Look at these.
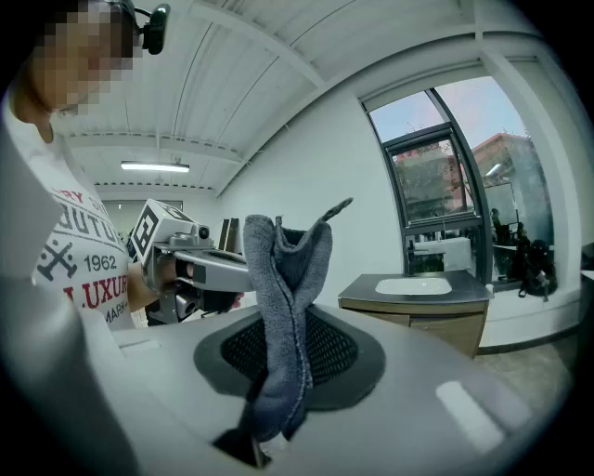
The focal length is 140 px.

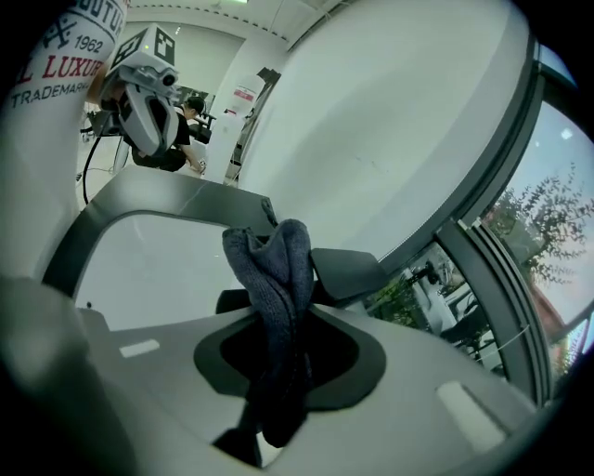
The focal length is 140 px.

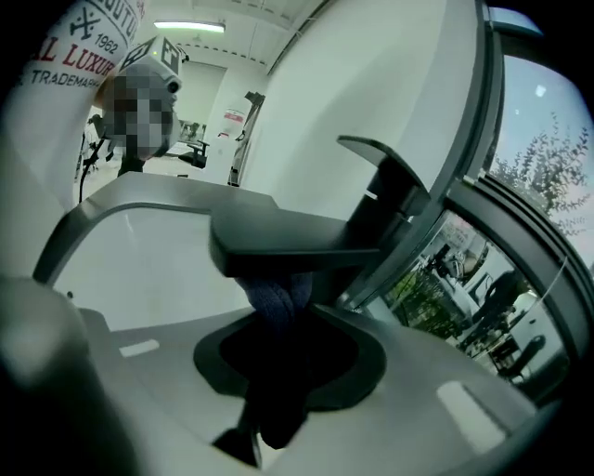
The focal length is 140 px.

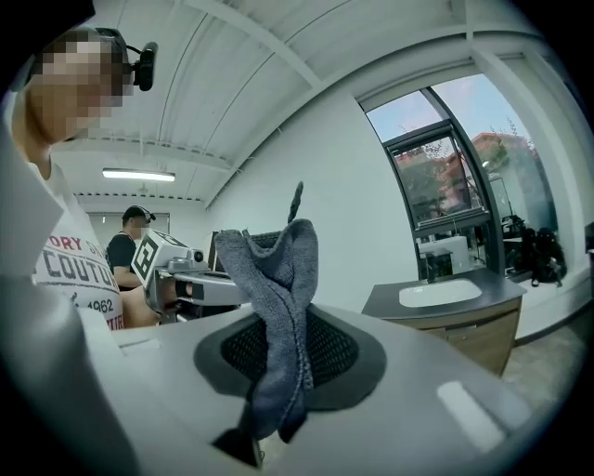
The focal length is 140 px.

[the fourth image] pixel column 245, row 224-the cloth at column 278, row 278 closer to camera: the cloth at column 278, row 278
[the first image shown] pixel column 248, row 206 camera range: 267 cm
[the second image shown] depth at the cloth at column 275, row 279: 9 cm
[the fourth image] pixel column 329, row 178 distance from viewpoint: 136 cm
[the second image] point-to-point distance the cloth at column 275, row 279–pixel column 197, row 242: 25 cm
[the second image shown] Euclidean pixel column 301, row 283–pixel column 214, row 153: 173 cm
